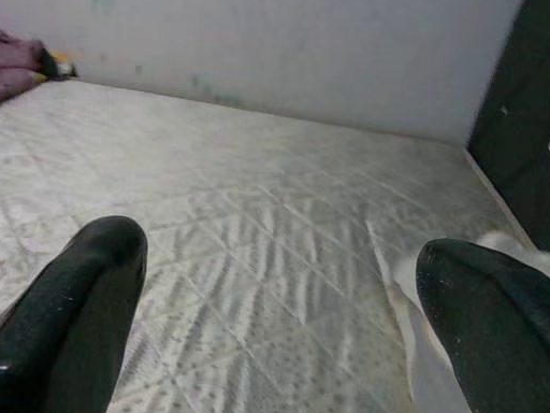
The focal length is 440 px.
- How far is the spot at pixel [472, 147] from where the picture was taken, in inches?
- 48.5 in
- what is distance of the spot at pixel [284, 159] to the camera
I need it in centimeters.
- 104.0 cm
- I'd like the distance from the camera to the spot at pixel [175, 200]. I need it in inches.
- 32.2 in
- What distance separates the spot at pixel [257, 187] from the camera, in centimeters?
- 90.5 cm
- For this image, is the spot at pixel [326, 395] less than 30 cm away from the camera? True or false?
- false
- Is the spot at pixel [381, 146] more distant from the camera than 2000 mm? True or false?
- false
